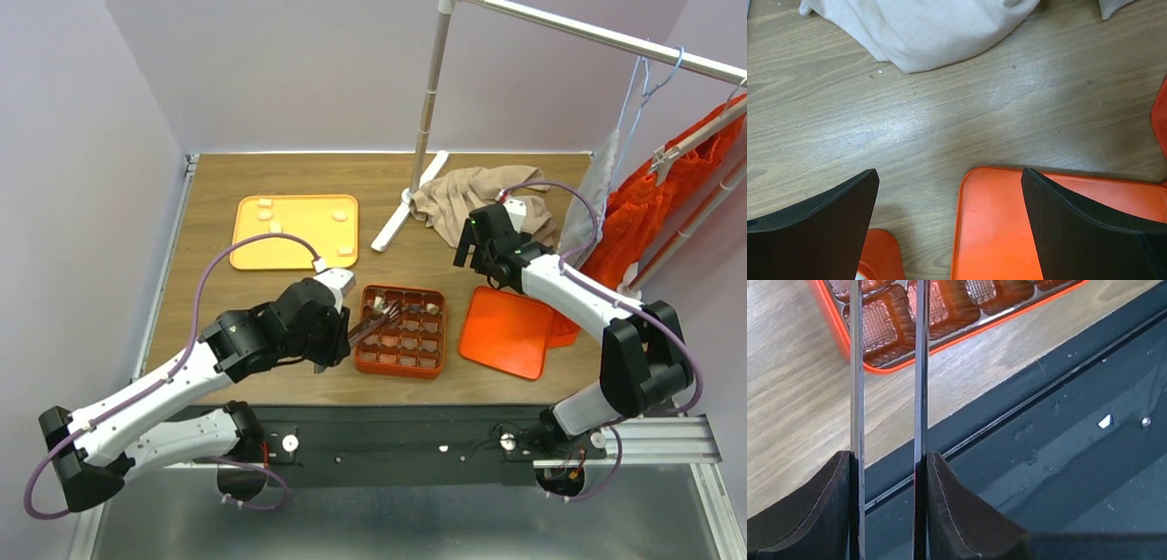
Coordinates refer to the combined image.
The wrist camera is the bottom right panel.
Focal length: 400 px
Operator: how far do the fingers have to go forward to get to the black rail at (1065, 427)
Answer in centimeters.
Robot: approx. 14 cm
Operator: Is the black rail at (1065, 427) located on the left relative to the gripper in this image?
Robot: nope
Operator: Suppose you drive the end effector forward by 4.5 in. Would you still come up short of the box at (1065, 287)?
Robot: yep
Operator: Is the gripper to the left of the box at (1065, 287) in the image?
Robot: yep
